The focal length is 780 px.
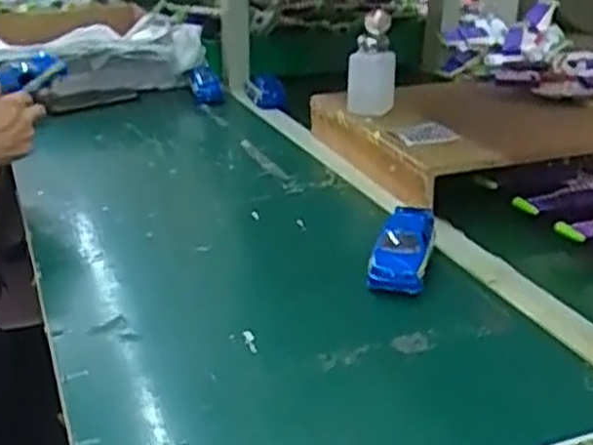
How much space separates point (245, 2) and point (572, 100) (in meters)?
0.503

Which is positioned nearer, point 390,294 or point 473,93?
point 390,294

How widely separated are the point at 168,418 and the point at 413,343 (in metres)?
0.208

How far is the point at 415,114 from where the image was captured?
112.0 centimetres

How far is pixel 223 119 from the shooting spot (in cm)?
113.1

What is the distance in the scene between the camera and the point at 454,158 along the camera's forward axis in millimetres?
904

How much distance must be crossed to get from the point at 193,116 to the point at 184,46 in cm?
11.6

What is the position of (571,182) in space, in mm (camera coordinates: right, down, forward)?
(320, -47, 922)

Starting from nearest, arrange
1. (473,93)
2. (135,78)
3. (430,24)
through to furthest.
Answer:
(473,93), (135,78), (430,24)

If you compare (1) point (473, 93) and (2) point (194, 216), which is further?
(1) point (473, 93)

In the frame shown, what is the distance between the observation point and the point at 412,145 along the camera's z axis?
90.7cm

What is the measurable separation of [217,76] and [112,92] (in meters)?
0.192

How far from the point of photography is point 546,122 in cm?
113.7

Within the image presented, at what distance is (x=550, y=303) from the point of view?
27.78 inches

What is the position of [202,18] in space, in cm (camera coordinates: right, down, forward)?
(-15.8, -34.4, 131.0)

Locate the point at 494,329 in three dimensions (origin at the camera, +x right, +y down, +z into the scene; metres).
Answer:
(0.168, 0.090, 0.666)

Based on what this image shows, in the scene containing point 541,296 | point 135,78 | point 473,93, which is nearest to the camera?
point 541,296

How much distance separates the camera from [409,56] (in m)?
1.547

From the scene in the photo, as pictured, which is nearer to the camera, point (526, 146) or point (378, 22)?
point (378, 22)

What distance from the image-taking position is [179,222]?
100.1 centimetres

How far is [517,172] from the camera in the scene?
93.8cm

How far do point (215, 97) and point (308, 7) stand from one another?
363mm

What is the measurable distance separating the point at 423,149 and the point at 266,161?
9.96 inches
